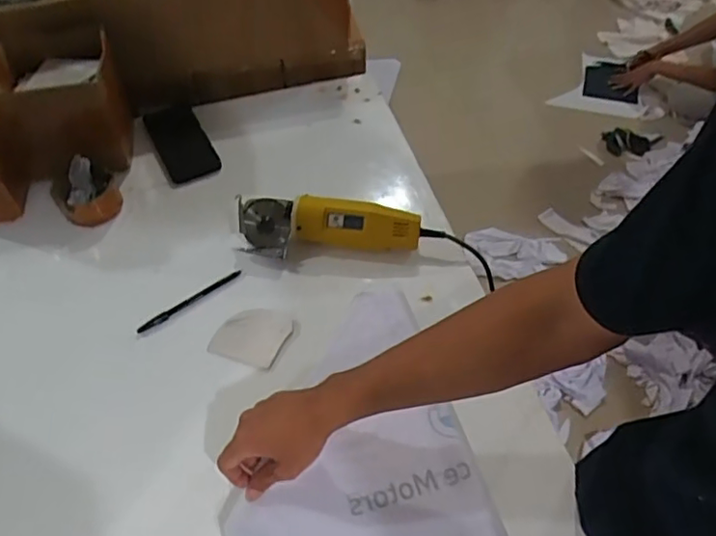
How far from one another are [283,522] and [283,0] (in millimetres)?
799

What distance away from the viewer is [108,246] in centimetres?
81.6

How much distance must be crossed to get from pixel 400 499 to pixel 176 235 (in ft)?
1.56

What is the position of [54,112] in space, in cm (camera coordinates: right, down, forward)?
(-42.8, -22.0, 82.4)

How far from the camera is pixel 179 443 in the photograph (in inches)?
25.44

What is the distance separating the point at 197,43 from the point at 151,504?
29.54 inches

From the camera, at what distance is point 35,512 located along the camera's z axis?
0.61 m

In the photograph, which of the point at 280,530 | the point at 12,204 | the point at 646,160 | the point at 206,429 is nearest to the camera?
the point at 280,530

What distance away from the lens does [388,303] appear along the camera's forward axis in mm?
739

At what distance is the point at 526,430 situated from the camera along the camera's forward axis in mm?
661

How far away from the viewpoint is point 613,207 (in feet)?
6.05

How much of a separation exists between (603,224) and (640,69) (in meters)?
0.69

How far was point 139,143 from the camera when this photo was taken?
0.90 m

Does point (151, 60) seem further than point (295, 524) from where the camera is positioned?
Yes

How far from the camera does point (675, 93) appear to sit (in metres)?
2.03

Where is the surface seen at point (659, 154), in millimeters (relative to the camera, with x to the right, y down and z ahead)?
(1001, -376, 1942)

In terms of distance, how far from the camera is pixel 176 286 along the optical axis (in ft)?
2.54

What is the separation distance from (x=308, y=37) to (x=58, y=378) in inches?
26.40

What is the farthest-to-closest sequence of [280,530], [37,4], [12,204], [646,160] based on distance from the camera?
1. [646,160]
2. [37,4]
3. [12,204]
4. [280,530]

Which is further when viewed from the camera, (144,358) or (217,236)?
(217,236)

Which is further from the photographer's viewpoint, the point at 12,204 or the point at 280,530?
the point at 12,204

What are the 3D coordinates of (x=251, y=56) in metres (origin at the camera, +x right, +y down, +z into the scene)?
(-0.189, -0.376, 1.039)

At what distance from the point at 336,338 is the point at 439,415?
0.16 meters
